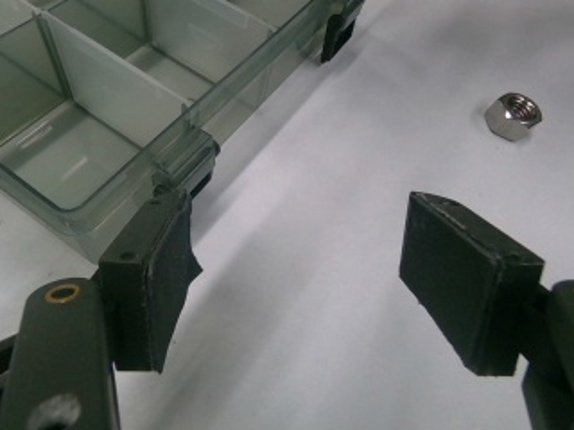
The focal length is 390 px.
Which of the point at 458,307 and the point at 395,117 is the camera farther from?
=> Probably the point at 395,117.
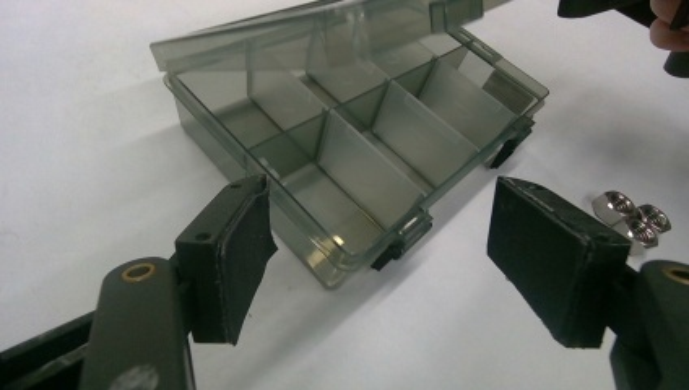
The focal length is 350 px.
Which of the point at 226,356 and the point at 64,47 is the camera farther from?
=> Probably the point at 64,47.
